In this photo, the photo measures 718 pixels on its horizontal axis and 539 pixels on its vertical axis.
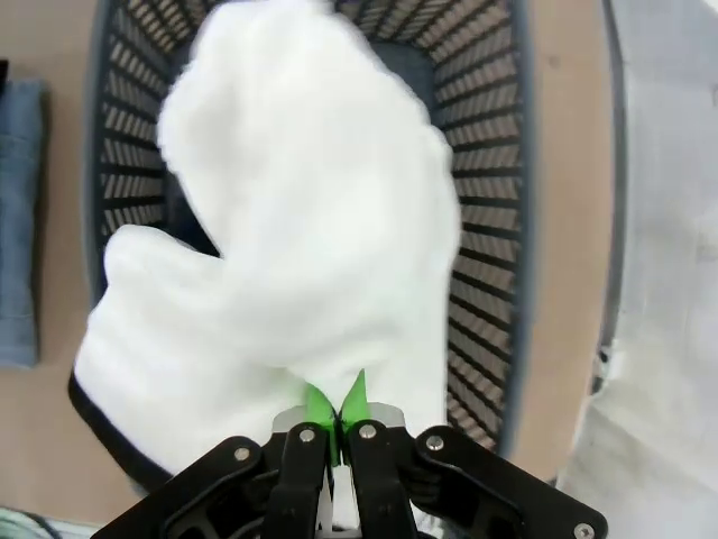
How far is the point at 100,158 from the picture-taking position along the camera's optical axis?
0.516 feet

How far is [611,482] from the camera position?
1.301 metres

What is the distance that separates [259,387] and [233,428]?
0.70 inches

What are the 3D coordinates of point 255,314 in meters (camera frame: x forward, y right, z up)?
(0.127, -0.033, -0.011)

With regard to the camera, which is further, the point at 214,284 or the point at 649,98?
the point at 649,98

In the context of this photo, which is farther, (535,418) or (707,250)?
(707,250)

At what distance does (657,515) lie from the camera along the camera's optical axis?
1.019 m

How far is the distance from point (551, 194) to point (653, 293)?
4.209ft

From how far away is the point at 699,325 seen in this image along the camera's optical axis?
3.315 feet

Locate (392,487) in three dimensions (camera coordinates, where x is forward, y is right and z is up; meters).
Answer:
(0.082, 0.007, -0.046)

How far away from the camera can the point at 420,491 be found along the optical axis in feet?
0.315

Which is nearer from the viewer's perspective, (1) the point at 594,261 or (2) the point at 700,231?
(1) the point at 594,261

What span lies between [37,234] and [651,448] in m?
1.744

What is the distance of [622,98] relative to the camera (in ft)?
4.240

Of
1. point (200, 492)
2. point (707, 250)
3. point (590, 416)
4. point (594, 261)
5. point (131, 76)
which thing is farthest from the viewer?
point (590, 416)

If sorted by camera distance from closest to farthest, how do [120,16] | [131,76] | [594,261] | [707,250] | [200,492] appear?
[200,492], [120,16], [131,76], [594,261], [707,250]

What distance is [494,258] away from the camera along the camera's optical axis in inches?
9.14

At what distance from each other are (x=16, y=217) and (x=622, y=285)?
1751mm

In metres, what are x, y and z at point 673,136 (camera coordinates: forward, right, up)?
(1.083, 1.132, 0.512)

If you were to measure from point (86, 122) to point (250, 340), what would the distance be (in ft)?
0.412

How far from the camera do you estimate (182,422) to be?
130 millimetres

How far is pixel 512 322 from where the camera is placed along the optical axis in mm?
216

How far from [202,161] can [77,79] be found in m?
0.220
